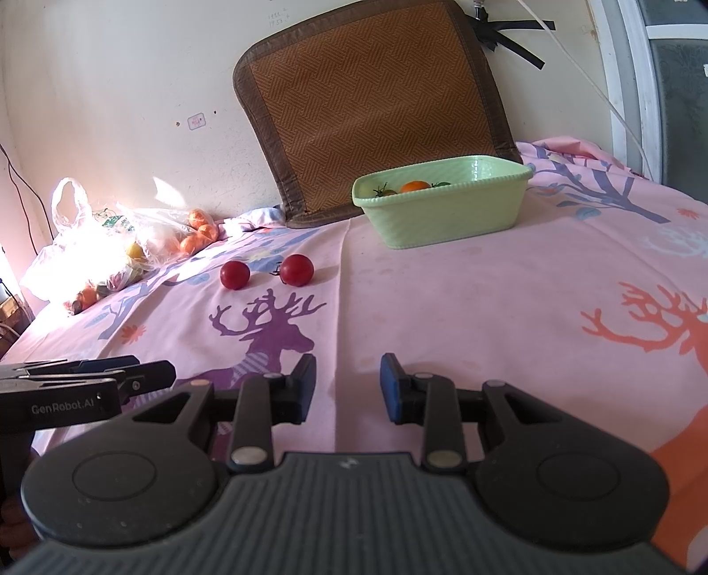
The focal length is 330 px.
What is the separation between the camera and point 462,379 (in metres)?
0.146

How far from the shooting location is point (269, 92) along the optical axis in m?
0.432

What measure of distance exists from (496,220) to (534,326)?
0.441 ft

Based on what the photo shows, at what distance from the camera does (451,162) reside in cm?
38.4

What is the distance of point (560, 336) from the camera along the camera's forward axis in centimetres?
14.7

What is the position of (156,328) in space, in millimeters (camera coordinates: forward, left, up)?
(276, 182, -42)

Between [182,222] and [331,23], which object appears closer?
[331,23]

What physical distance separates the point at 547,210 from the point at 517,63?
30.6cm

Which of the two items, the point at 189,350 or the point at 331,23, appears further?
the point at 331,23

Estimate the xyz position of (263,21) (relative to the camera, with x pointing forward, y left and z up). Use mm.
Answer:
(382, 132, 414)

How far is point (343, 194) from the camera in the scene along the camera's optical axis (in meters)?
0.495

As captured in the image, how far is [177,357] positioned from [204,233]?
0.343 metres

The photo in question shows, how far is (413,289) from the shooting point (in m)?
0.225

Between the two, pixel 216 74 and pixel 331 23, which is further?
pixel 216 74

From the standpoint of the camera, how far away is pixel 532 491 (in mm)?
43

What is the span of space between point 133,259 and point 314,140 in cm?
34.3

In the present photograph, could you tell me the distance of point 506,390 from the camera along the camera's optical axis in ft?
0.263

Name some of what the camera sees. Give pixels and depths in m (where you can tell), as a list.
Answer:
- orange fruit [415, 185]
- basket [442, 212]: 0.259 m
- stemmed tomato [296, 270]: 0.268 m
